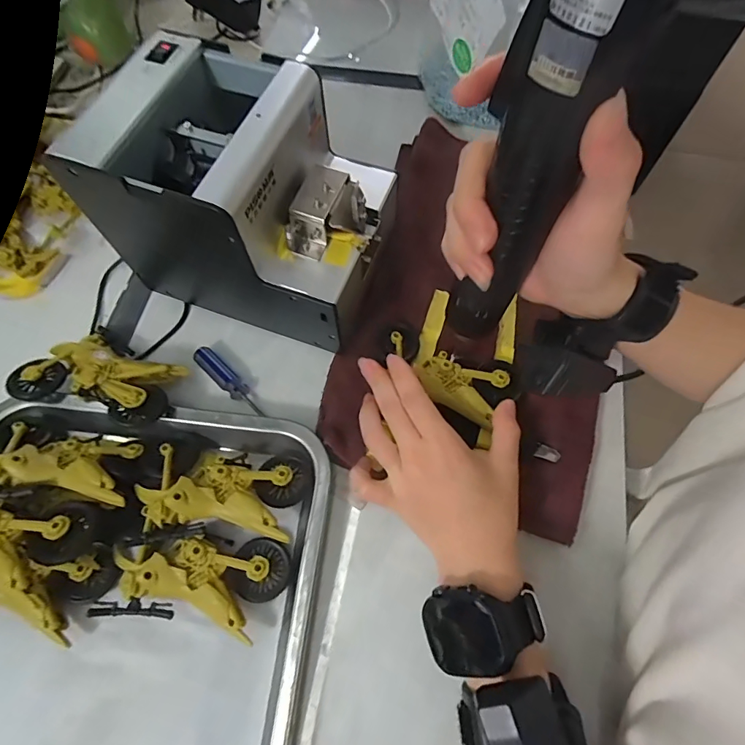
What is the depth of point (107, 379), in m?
0.324
